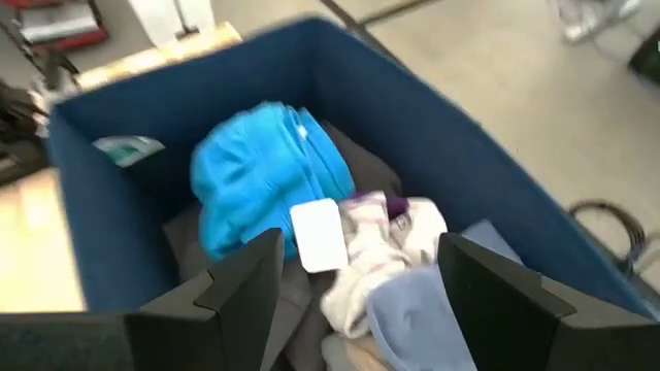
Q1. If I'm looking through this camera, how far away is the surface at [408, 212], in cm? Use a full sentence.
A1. The range from the camera to the surface at [408, 212] is 29.5 centimeters.

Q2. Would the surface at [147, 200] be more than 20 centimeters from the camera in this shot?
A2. Yes.

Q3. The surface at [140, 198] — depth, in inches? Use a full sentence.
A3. From where the picture was taken, the surface at [140, 198] is about 13.4 inches away.

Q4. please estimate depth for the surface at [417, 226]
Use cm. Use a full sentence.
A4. From where the picture was taken, the surface at [417, 226] is about 28.6 centimeters away.

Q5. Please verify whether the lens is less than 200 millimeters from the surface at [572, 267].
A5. No.

